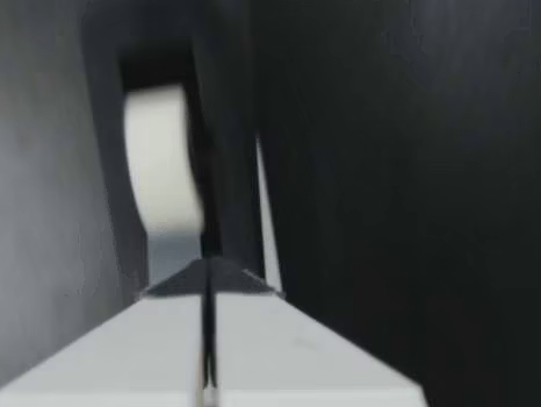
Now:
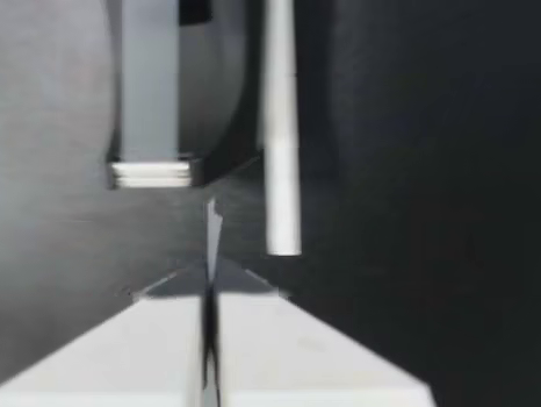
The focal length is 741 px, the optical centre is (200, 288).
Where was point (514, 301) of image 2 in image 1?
out of view
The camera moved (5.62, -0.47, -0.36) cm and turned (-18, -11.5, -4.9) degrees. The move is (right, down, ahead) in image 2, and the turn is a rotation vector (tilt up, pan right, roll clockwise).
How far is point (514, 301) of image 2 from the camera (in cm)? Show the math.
Same point in image 1: out of view, so can't triangulate
Estimated depth ≈ 27.1 cm
